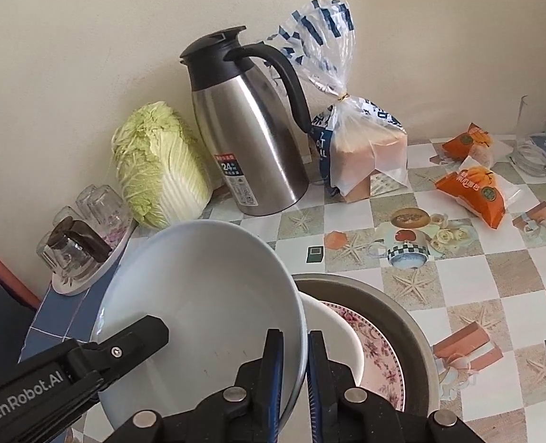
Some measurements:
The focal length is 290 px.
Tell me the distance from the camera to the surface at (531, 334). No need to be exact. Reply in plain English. It's 19 centimetres away.
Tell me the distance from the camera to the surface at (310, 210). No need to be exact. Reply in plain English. It's 43 centimetres away.
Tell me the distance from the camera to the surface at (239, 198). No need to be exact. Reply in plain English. It's 45 centimetres away.
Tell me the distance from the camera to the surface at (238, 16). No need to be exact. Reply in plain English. It's 37 centimetres away.
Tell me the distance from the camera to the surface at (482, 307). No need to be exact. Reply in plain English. It's 24 centimetres away.
